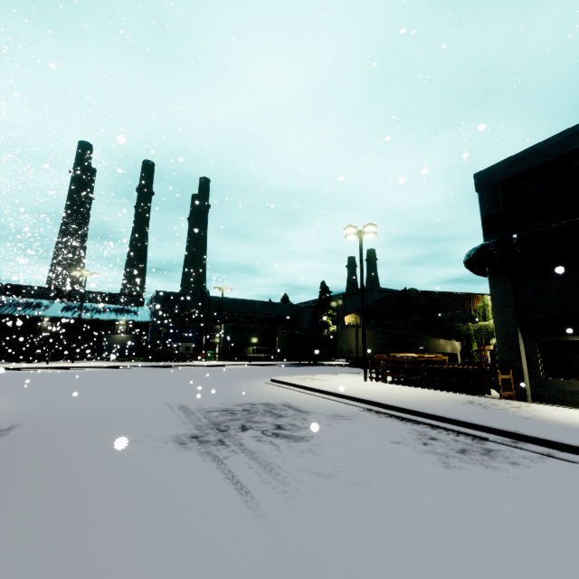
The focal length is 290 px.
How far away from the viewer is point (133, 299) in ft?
165

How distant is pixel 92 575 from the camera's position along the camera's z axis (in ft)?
9.30

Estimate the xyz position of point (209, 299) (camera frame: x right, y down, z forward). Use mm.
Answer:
(-12852, 1670, 46469)

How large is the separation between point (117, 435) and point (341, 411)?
707cm

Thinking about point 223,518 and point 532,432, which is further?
point 532,432

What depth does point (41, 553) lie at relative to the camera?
3.12 m

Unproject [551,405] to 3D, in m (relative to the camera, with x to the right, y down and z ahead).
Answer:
(10.26, 4.56, 11.34)

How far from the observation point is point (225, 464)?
557 centimetres

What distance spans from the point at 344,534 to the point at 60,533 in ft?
11.2

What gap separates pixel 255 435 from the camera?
7.44 meters

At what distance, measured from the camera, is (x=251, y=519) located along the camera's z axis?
12.4 feet

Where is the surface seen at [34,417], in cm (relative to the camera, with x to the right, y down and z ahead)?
(-787, 396, 895)

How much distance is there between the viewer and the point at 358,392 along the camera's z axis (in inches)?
529

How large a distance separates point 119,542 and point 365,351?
16.2 meters

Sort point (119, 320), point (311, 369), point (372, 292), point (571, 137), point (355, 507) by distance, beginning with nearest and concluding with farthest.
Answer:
point (355, 507), point (571, 137), point (311, 369), point (119, 320), point (372, 292)

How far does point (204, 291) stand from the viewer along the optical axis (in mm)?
45406

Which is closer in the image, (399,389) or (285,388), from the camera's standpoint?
(399,389)

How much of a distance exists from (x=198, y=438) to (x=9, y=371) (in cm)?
2685

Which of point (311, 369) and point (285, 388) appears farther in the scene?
point (311, 369)

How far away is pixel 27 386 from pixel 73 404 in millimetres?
7377

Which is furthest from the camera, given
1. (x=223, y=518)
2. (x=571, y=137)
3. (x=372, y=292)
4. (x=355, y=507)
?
(x=372, y=292)

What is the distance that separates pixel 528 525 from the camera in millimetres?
3756

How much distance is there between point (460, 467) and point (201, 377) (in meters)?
18.6
